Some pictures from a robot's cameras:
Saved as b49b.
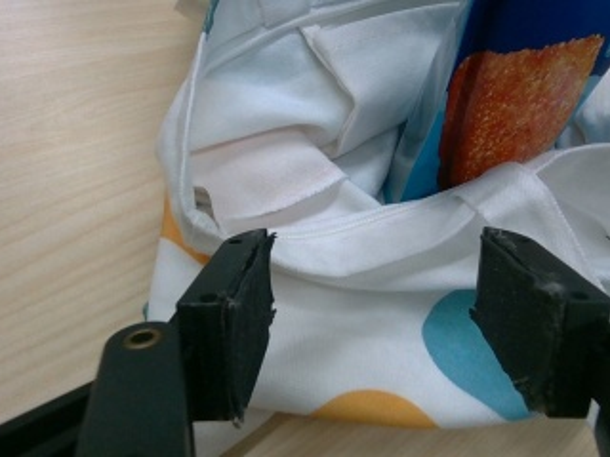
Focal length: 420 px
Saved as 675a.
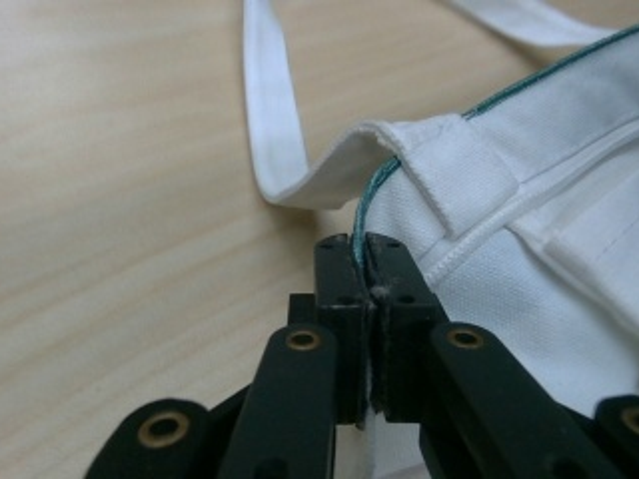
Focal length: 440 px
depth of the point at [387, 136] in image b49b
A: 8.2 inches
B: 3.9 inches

A

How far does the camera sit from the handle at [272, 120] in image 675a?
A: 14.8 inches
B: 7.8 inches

B

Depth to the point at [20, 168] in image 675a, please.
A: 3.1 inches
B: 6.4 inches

B

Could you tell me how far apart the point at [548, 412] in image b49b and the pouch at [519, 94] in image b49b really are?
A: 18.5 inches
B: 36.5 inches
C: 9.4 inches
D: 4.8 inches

D

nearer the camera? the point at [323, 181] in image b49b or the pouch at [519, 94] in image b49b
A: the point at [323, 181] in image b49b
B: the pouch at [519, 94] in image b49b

B

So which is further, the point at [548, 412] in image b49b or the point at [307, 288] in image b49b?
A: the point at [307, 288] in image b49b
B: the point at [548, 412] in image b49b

A

